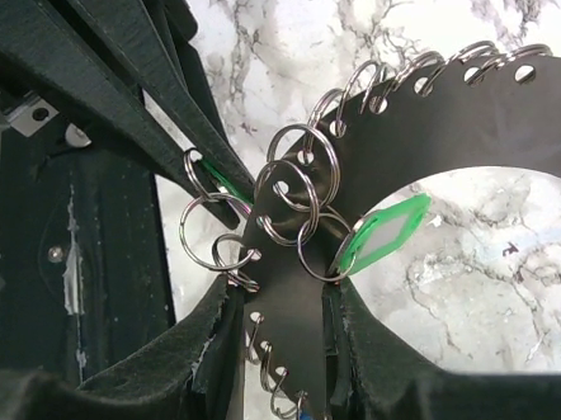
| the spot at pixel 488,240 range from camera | 288 millimeters. |
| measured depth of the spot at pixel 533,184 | 295 millimeters. |
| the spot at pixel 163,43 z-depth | 157 millimeters. |
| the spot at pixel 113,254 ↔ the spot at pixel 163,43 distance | 228 millimeters. |
